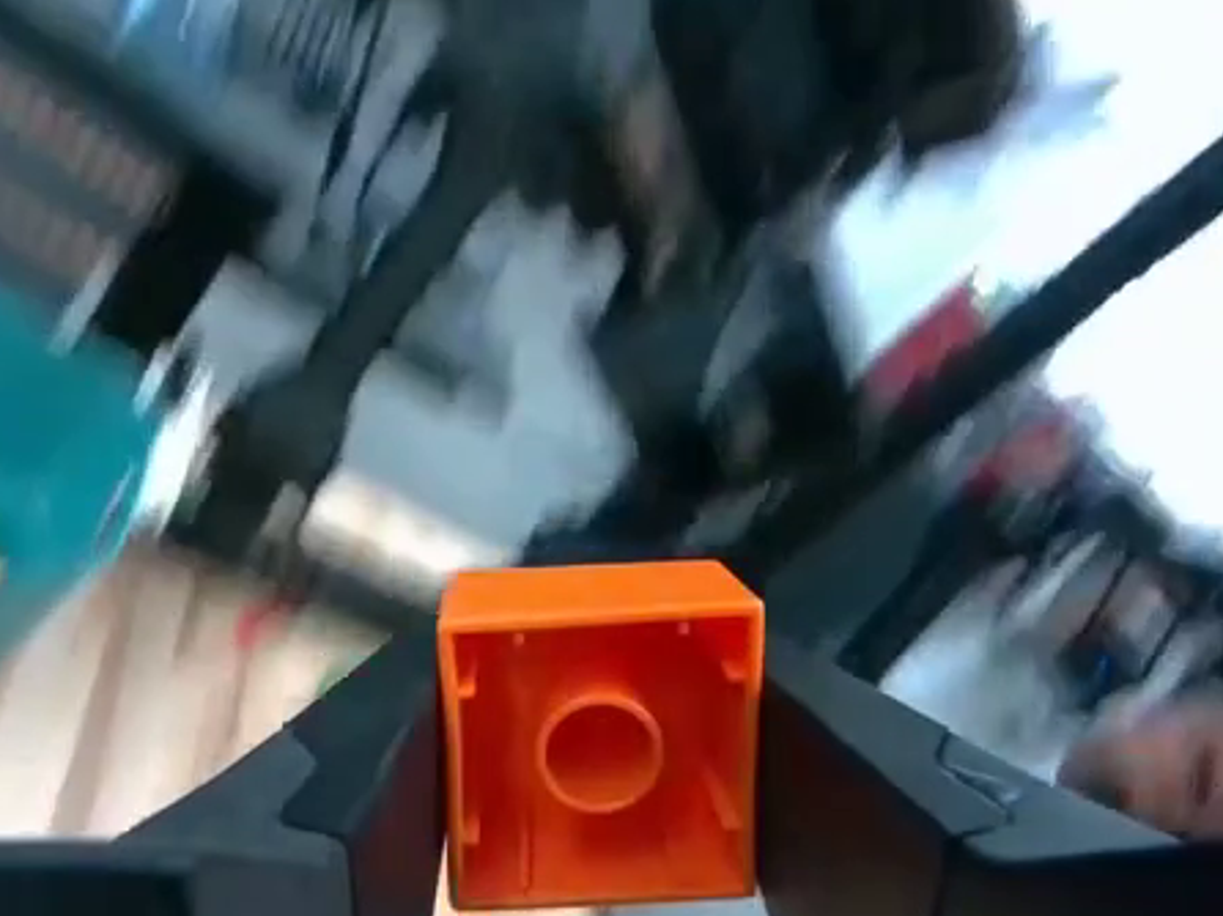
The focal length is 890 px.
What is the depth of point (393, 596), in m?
0.741
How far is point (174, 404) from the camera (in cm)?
74.2
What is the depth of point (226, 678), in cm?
60.9
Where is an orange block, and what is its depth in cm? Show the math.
Location: (601, 656)
Endpoints: (597, 565), (612, 902)
Span in the image = √((612 - 597)² + (902 - 565)²) = 337 px
Physical span ≈ 3.5 cm
Distance = focal length · physical span / span in the image = 890 · 3.5 / 337 = 9.2 cm
